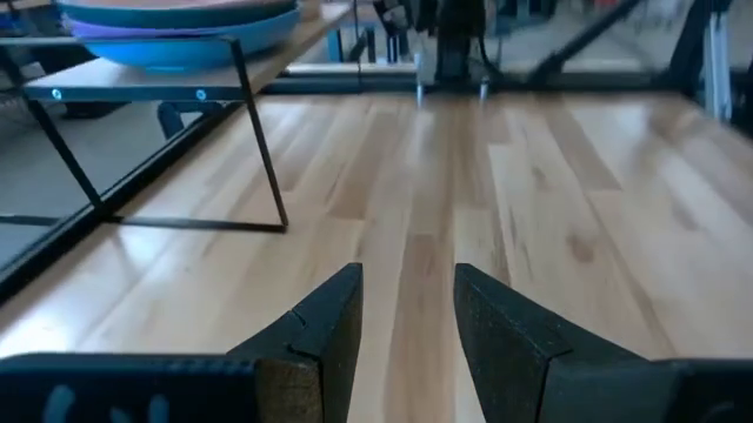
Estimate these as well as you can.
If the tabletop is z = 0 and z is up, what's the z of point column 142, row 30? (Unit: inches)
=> About 7.3 inches.
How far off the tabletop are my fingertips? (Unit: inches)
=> About 5.9 inches.
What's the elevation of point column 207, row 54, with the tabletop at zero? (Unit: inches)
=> About 6.5 inches.
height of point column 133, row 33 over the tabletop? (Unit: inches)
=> About 7.3 inches.
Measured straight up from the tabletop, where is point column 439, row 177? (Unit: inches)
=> About 0.0 inches.
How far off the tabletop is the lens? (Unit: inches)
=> About 9.1 inches.
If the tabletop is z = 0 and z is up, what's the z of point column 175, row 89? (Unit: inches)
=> About 5.7 inches.
